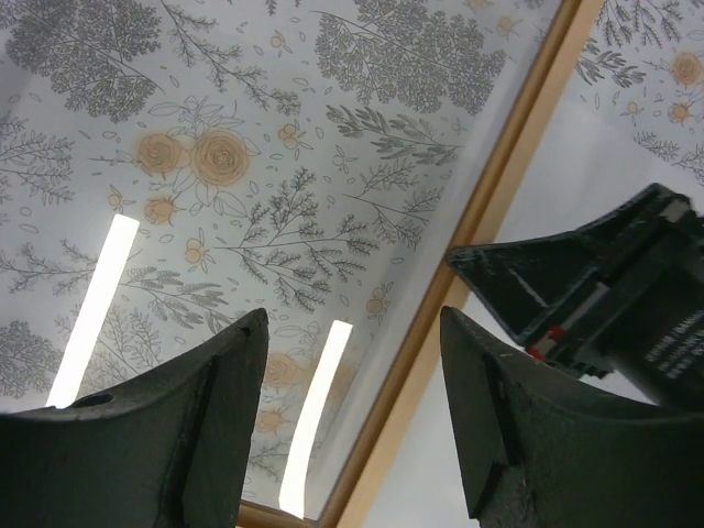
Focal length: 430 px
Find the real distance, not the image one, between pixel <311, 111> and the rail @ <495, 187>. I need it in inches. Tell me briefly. Going straight from pixel <311, 111> to the rail @ <495, 187> covers 5.6 inches.
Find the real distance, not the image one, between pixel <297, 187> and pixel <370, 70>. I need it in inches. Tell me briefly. Going straight from pixel <297, 187> to pixel <370, 70> covers 4.1 inches.
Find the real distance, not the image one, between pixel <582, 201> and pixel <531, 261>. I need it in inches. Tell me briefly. Going straight from pixel <582, 201> to pixel <531, 261> covers 6.8 inches.
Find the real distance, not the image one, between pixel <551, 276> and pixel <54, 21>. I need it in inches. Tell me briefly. Going straight from pixel <551, 276> to pixel <54, 21> covers 13.7 inches.
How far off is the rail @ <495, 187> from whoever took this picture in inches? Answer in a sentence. As far as I can tell, the rail @ <495, 187> is 11.1 inches from the camera.
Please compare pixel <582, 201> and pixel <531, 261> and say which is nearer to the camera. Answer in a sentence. Of pixel <582, 201> and pixel <531, 261>, the lower depth value goes to pixel <531, 261>.
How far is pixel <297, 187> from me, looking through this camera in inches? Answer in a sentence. From the viewpoint of this photo, pixel <297, 187> is 12.5 inches away.
